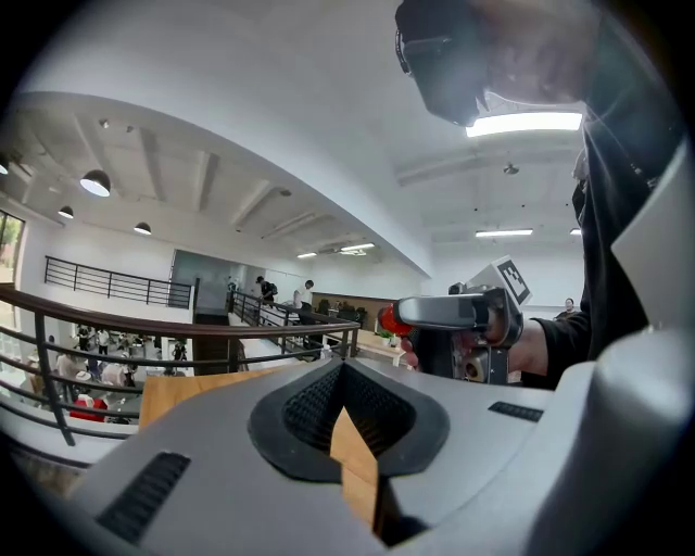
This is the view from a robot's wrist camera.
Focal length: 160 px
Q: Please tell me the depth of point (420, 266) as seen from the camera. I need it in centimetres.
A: 346.8cm
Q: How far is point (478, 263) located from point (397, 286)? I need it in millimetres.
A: 2451mm
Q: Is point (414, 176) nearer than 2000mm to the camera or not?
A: no
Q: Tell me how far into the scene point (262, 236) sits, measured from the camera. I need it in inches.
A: 230.4in
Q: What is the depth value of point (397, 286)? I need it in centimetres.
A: 512.1cm
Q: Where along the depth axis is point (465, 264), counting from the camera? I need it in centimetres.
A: 394.2cm
